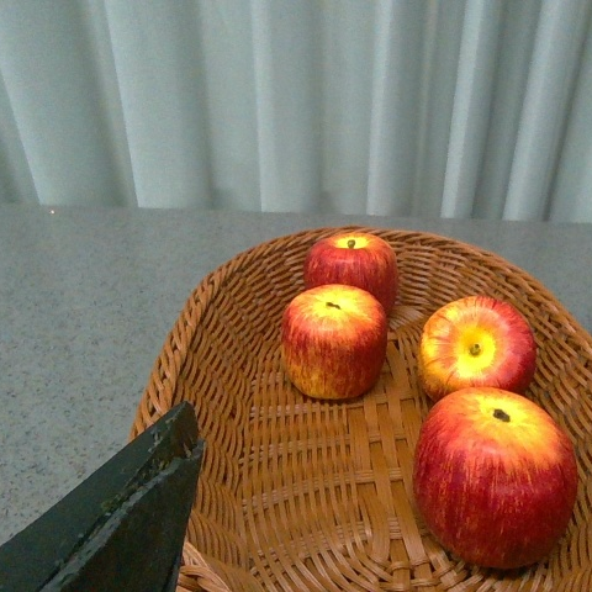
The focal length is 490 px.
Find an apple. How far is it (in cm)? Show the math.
Pixel: (493, 463)
Endpoints: (473, 562), (515, 393)
Size in pixels = √((515 − 473)² + (562 − 393)²) = 174 px
Physical size ≈ 7.3 cm
Depth = focal length × physical size ÷ size in pixels = 490 × 7.3 ÷ 174 = 20.6 cm
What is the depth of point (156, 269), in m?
0.499
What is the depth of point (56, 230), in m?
0.592
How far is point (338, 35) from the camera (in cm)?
58.5
